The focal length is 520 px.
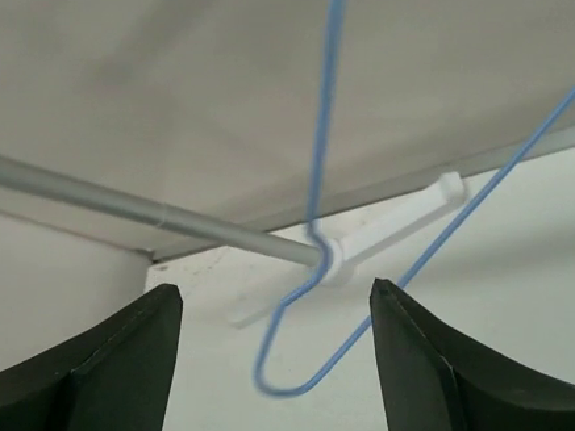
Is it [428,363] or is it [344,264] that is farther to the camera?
[344,264]

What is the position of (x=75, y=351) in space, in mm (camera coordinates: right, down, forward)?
(-39, 25, 94)

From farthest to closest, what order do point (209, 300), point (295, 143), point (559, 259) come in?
point (209, 300) → point (295, 143) → point (559, 259)

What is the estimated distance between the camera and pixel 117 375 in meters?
0.10

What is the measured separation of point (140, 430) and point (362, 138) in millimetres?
433

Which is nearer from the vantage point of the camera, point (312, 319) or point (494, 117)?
point (494, 117)

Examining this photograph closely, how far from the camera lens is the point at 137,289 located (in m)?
1.02

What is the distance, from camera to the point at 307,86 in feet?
1.44

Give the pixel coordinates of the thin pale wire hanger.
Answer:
(323, 104)

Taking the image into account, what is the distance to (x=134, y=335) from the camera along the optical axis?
0.11 metres

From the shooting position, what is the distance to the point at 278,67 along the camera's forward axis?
1.382 feet

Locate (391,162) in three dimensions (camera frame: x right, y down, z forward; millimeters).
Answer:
(111, -56, 552)

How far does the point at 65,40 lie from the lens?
41.4cm

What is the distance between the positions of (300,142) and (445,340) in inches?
17.59

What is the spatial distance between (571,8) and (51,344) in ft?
2.89

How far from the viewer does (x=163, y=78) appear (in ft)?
1.48

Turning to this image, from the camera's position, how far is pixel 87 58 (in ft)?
1.43

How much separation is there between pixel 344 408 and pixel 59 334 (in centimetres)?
56.8
